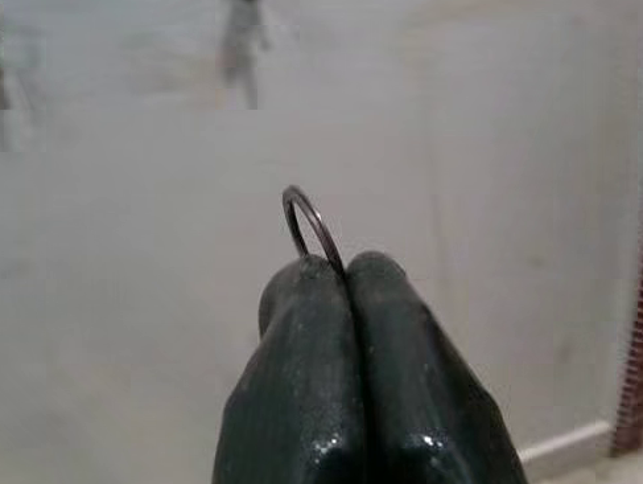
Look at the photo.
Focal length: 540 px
- Relative to the camera, is point [388, 49] farther off than point [600, 308]? Format: JSON
- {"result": false}
- In this picture, how far from the camera is point [514, 271]? (Unit: centimetres) A rough figure will do. Format: JSON
- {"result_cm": 80}
- Quick one: depth of point [270, 311]? (Unit: centimetres) A rough figure will do. Format: JSON
- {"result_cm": 8}
- What is the depth value of point [631, 360]? (Unit: centimetres) A rough figure will do. Format: JSON
- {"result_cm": 88}
